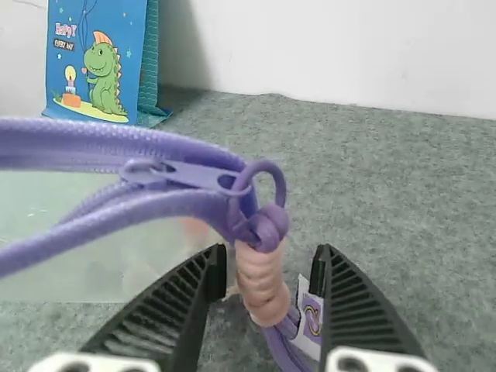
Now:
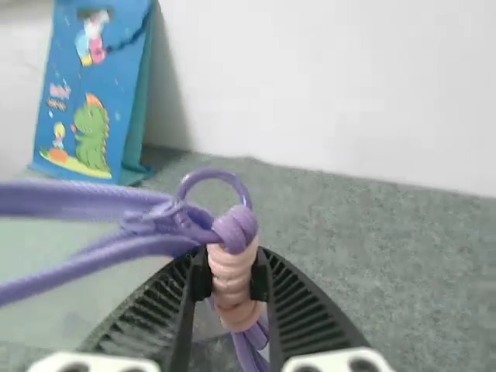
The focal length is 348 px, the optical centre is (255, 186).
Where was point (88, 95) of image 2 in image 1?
[96, 33]
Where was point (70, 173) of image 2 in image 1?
[85, 118]
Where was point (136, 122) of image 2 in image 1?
[148, 59]
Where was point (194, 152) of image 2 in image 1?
[215, 91]
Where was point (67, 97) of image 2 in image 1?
[73, 34]
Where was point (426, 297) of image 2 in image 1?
[482, 241]
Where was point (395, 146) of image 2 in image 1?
[445, 70]
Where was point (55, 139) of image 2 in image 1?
[67, 83]
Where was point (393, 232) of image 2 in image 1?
[441, 168]
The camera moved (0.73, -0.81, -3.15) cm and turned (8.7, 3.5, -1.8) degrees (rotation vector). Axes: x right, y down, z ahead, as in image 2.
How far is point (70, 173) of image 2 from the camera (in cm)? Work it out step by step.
In image 1: (85, 118)
Lens distortion: small
Corrected for the turn = (85, 118) rotated by (-8.7, -3.5, 1.8) degrees = (63, 165)
Disparity in y = 165 − 173 = -8 px, too small to triangulate
Estimated depth ≈ 50.8 cm
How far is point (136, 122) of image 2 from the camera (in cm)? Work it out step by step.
In image 1: (148, 59)
Lens distortion: small
Corrected for the turn = (148, 59) rotated by (-8.7, -3.5, 1.8) degrees = (133, 111)
Disparity in y = 111 − 122 = -11 px
Pixels from centre = 111 − 186 = -75 px
Depth = (focal length × move down − pixels from centre × move ahead) / disparity = (348 × (-0.81) − (-75) × (-3.15)) / (-11) = (-281.88 − 236.25) / (-11) = -518.13 / (-11) = 47.1 cm
